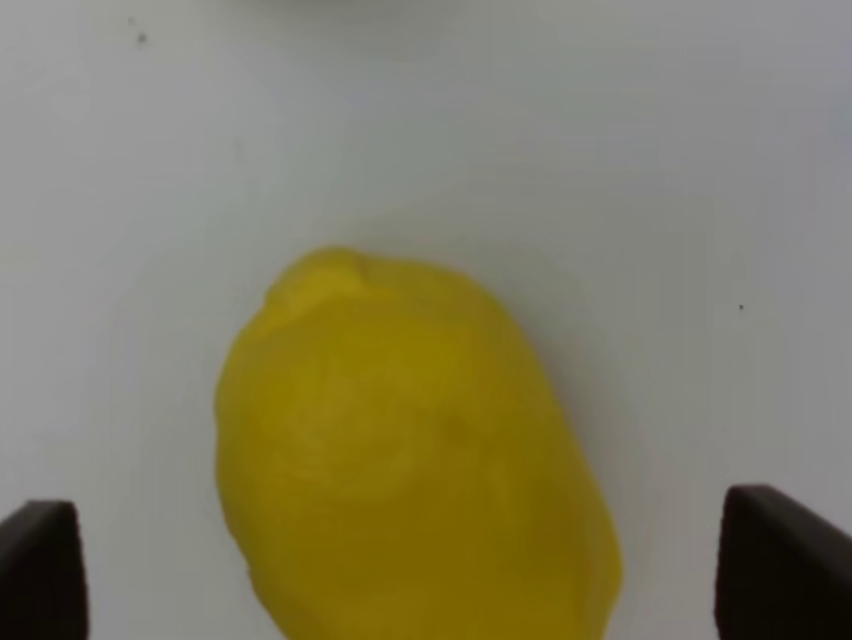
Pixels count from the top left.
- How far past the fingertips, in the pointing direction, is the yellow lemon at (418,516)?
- About 0.017 metres, forward only.
